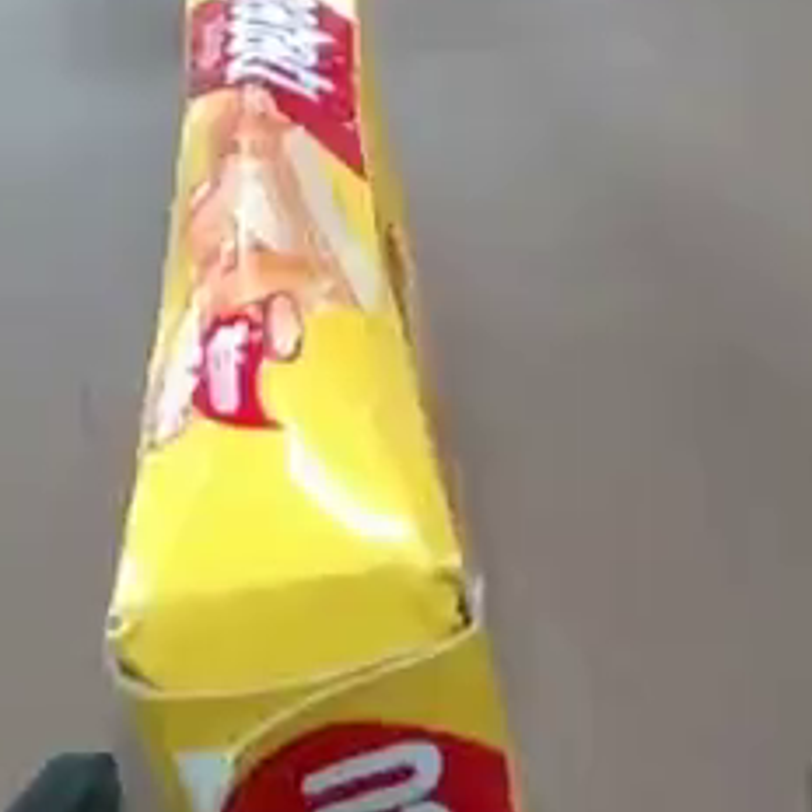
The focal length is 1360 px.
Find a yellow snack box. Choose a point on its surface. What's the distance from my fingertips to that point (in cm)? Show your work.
Where the fingertips would meet: pixel (480, 771), depth ≈ 15.6 cm
Yellow snack box: pixel (306, 666), depth ≈ 12.6 cm
Ahead = object depth − fingertip depth = 12.6 − 15.6 = -3.0 cm
Right of the fingertips ≈ -1.5 cm
Down from the fingertips ≈ -2.0 cm
Distance = √(ahead² + right² + down²) = √((-3.0)² + (-1.5)² + (-2.0)²) = 3.9 cm
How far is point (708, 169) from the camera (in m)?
0.411
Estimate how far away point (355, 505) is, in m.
0.134
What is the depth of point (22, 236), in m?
0.376
